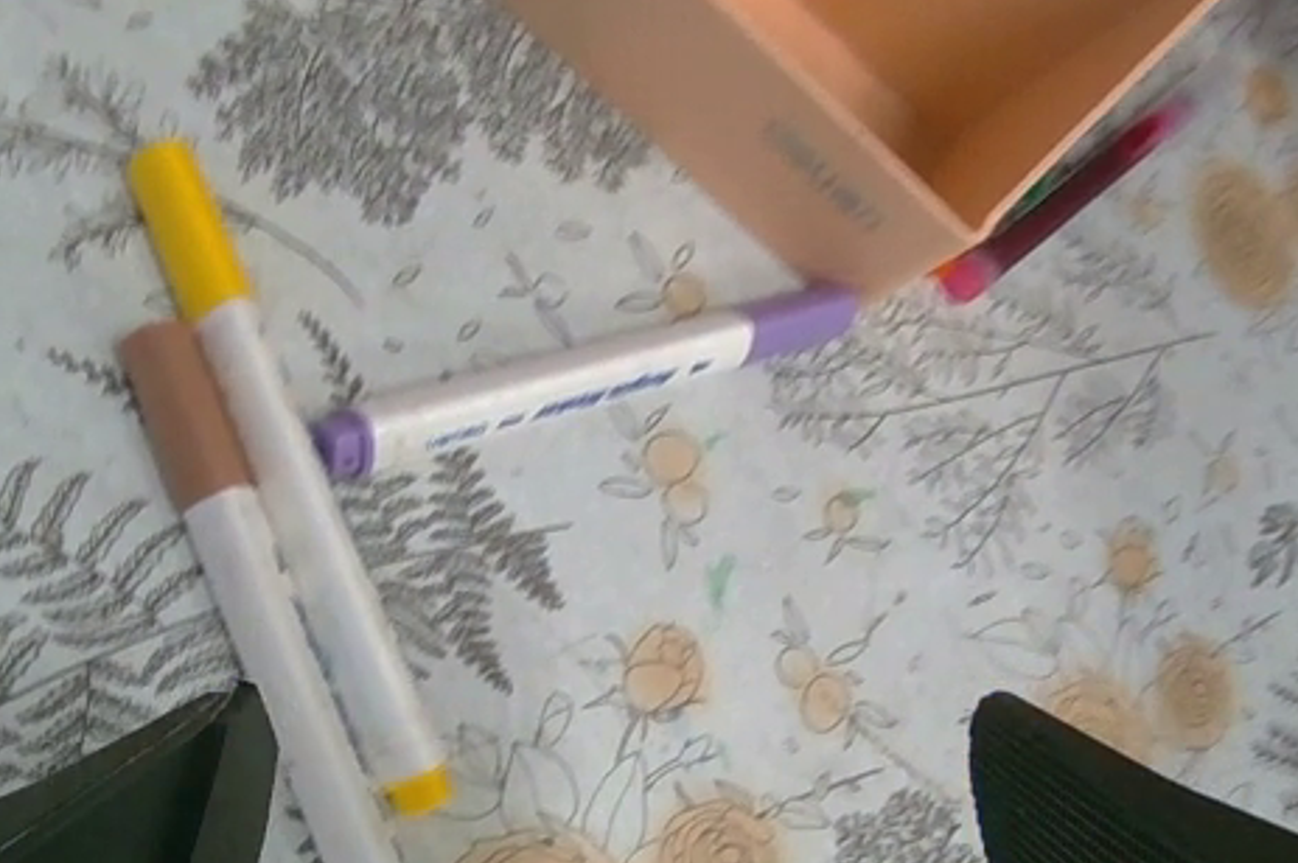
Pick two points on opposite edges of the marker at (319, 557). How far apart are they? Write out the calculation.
Actual span: about 12.2 cm
Edges: (149, 147), (425, 810)
Apparent span = sqrt((425 - 149)^2 + (810 - 147)^2) = 718 px
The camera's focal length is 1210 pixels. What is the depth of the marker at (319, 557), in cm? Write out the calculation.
Depth = focal length * actual span / apparent span = 1210 * 12.2 / 718 = 20.6 cm
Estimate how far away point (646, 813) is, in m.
0.231
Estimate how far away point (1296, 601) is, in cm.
33.1
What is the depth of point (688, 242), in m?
0.261
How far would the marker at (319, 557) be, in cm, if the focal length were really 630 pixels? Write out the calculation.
Depth = focal length * actual span / apparent span = 630 * 12.2 / 718 = 10.7 cm
